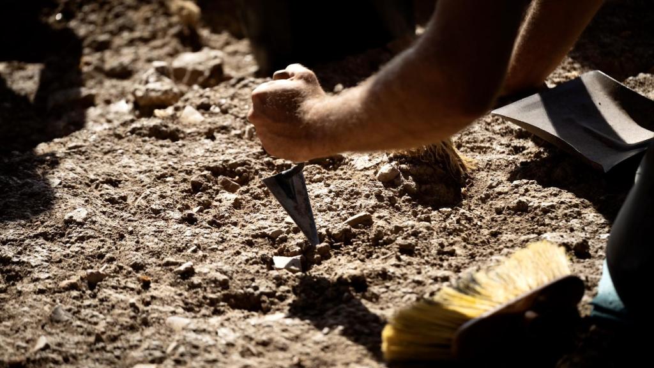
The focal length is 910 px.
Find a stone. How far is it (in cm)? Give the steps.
Position in the image: (198, 68)
Opposite edges: (172, 69), (221, 66)
Apparent span = √((221 − 172)² + (69 − 66)²) = 49 px
Actual span ≈ 7.9 cm
Distance = focal length × actual span ÷ apparent span = 910 × 7.9 ÷ 49 = 146.7 cm
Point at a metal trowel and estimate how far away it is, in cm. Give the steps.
Position in the image: (294, 199)
Opposite edges: (281, 172), (317, 244)
Apparent span = √((317 − 281)² + (244 − 172)²) = 80 px
Actual span ≈ 8.6 cm
Distance = focal length × actual span ÷ apparent span = 910 × 8.6 ÷ 80 = 97.8 cm
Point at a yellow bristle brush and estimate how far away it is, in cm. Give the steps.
Position in the image: (486, 308)
Opposite edges: (384, 351), (576, 277)
Apparent span = √((576 − 384)² + (351 − 277)²) = 206 px
Actual span ≈ 18.7 cm
Distance = focal length × actual span ÷ apparent span = 910 × 18.7 ÷ 206 = 82.6 cm
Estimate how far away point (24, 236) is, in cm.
101.4
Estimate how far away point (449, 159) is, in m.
1.082
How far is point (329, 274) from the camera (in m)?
0.955
